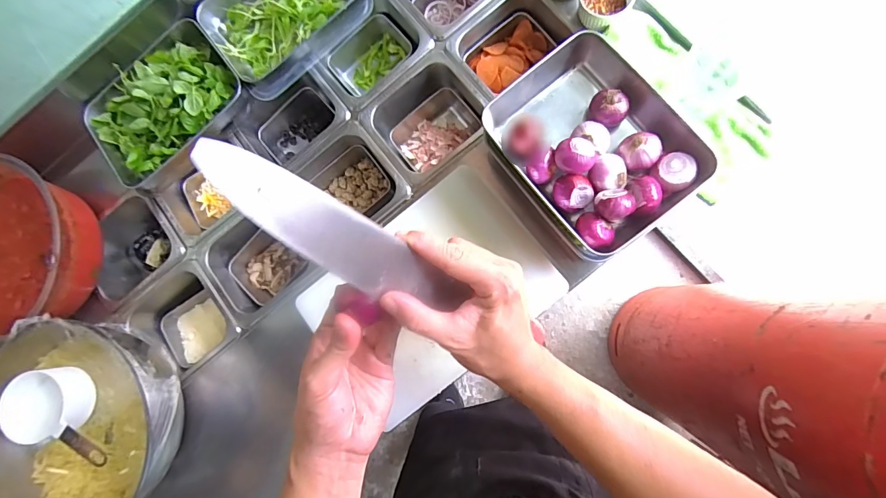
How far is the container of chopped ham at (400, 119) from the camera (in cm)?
69.0
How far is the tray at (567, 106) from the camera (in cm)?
53.9
